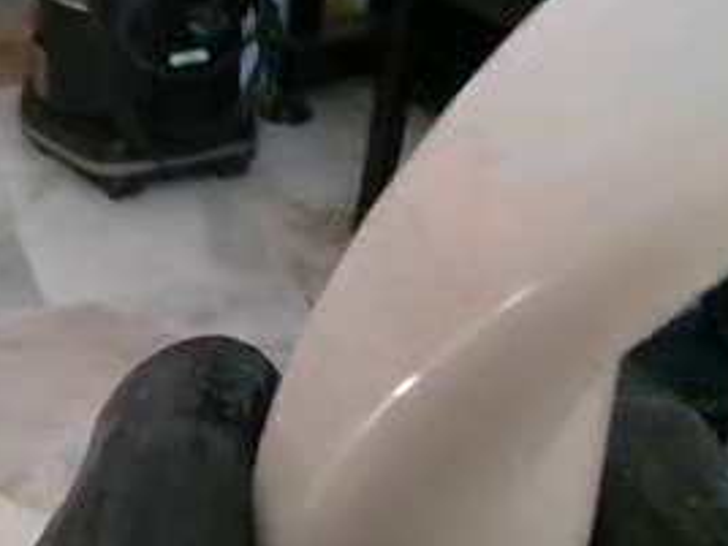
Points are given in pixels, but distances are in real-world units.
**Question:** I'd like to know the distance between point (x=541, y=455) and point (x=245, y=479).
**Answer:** Roughly 1.9 centimetres.

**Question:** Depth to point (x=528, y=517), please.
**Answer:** Looks like 6.1 centimetres.

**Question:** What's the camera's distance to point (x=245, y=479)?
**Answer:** It's about 6.8 centimetres away.

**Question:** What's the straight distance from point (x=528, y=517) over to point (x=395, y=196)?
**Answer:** The distance is about 1.9 centimetres.

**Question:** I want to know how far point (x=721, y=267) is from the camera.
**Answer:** It's about 7.2 centimetres away.

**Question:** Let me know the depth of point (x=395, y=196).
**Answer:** Looks like 6.4 centimetres.

